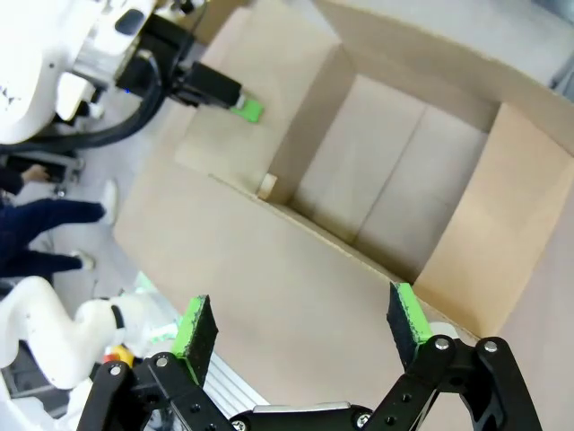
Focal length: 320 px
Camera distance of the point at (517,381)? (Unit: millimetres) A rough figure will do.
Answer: 73 mm.
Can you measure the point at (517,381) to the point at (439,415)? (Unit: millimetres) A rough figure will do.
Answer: 445 mm.
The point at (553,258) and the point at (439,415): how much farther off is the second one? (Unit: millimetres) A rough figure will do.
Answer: 62 mm.
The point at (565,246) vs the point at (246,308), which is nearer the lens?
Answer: The point at (565,246).
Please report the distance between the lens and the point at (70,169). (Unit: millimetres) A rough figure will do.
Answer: 2093 mm.
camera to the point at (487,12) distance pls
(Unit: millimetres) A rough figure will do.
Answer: 405 mm.
